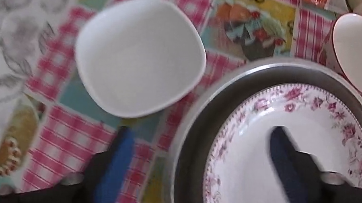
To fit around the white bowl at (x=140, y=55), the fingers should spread 11.1 centimeters.
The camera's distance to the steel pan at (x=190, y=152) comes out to 18.2 centimeters.
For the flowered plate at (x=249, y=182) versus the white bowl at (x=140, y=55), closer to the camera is the flowered plate.
